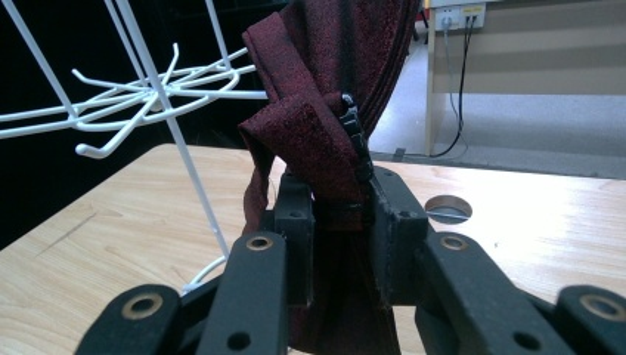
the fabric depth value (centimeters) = 8.2
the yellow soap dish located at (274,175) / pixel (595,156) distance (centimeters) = Not found.
